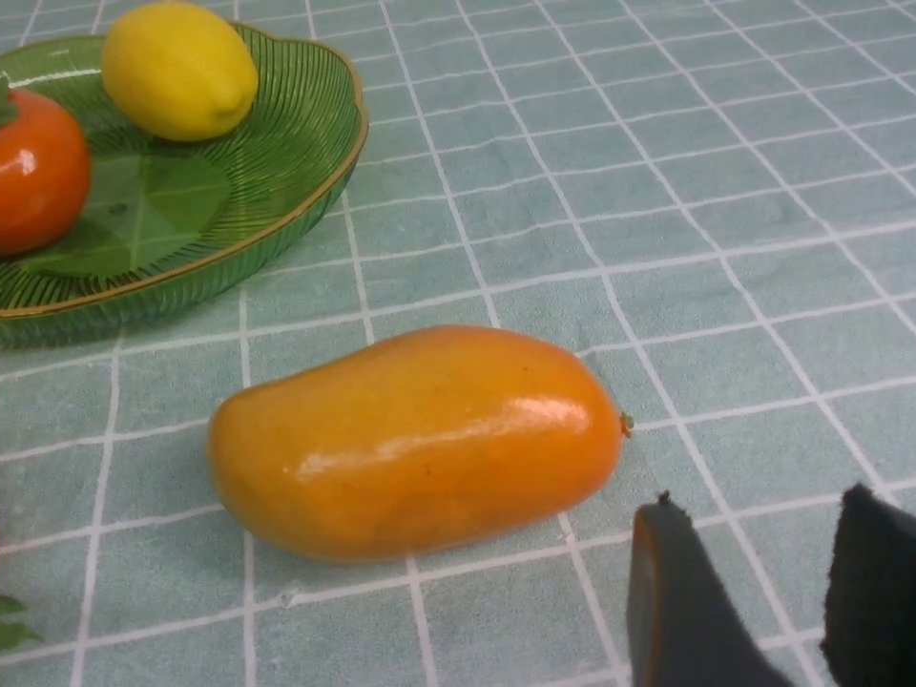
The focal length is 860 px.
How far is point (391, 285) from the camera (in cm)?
35.3
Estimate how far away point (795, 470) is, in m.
0.265
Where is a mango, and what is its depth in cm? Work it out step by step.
Location: (393, 454)
Edges: (222, 503), (604, 388)
Apparent size = √((604 − 222)² + (503 − 388)²) = 399 px
Actual size ≈ 11.2 cm
Distance = focal length × actual size ÷ apparent size = 860 × 11.2 ÷ 399 = 24.1 cm
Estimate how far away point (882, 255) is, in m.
0.337
